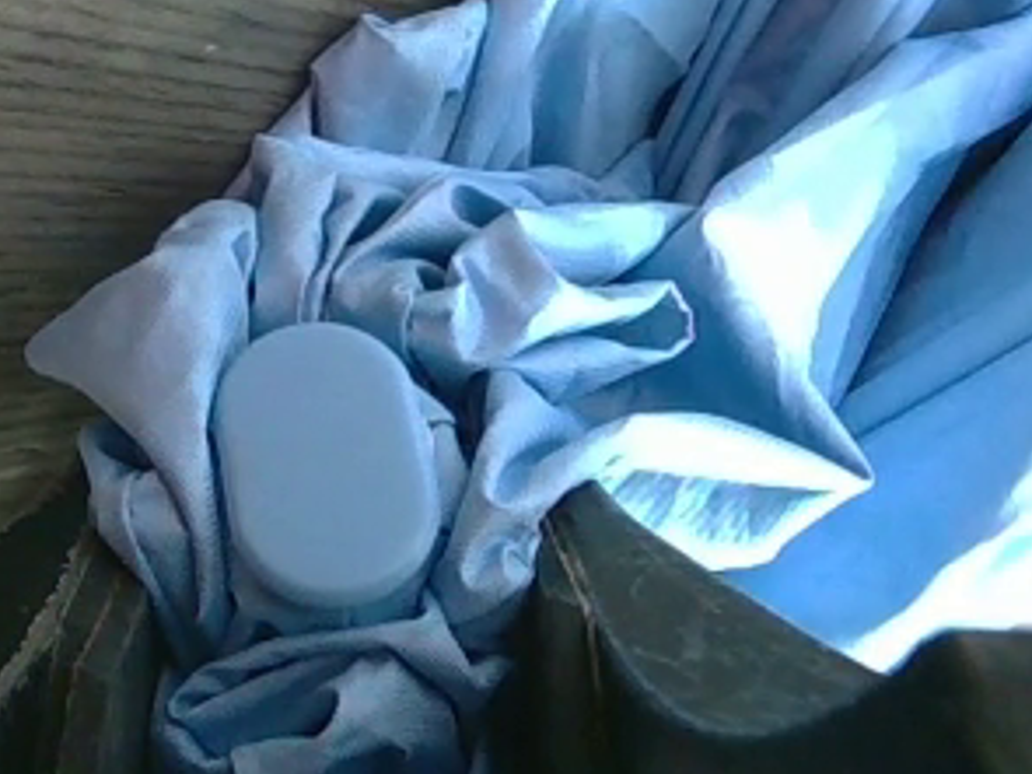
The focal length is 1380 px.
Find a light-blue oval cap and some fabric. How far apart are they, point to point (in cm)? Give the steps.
Light-blue oval cap: pixel (320, 467), depth ≈ 10.3 cm
Fabric: pixel (886, 117), depth ≈ 14.8 cm
Offset across the image ≈ 6.7 cm
Depth offset = 14.8 − 10.3 = 4.5 cm
Straight-line distance = √(offset across the image² + depth offset²) = √(6.7² + 4.5²) = 8.1 cm
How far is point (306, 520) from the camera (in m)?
0.102
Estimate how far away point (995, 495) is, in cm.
14.7
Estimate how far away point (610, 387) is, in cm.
12.8
